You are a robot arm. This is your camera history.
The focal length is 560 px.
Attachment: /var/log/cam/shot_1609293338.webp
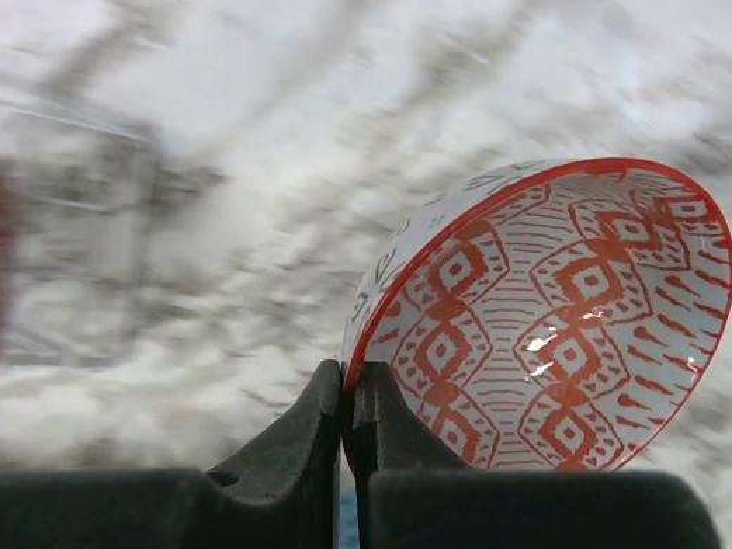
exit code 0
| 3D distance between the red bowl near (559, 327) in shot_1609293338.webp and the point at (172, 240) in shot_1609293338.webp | 24.4 cm |
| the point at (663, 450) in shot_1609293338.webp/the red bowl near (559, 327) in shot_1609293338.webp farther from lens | the point at (663, 450) in shot_1609293338.webp |
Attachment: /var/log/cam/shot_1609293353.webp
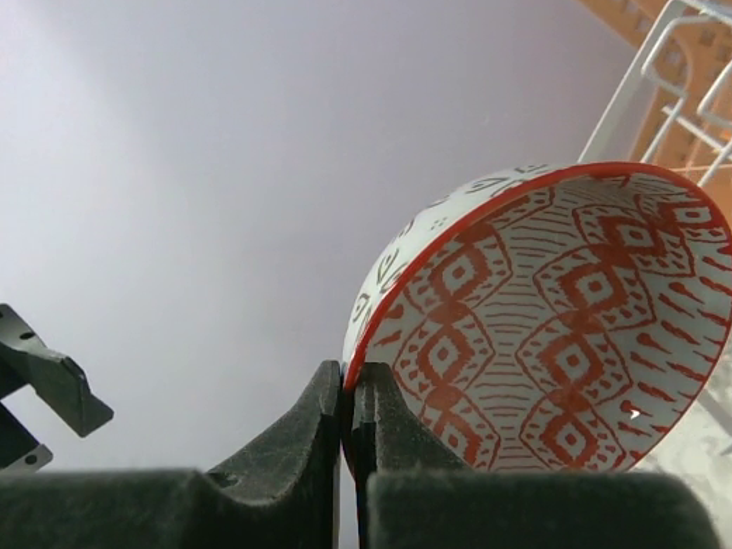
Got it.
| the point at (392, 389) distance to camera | 11.6 cm |
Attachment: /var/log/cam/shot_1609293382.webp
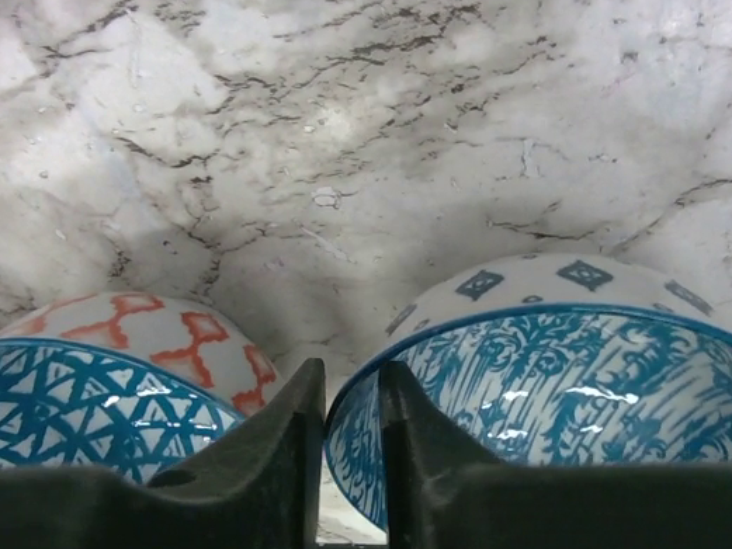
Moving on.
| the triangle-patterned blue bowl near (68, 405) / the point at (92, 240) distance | 6.6 cm |
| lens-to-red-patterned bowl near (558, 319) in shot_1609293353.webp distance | 18.5 cm |
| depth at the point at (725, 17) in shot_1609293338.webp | 23.3 cm |
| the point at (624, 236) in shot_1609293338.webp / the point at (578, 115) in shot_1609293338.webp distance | 10.5 cm |
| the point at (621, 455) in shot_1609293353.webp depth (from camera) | 17.9 cm |
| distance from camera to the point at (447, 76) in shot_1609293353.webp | 63.2 cm |
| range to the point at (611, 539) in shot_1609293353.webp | 3.1 cm |
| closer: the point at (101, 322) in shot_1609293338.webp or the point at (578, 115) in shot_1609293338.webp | the point at (578, 115) in shot_1609293338.webp |
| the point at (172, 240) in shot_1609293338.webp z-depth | 34.3 cm |
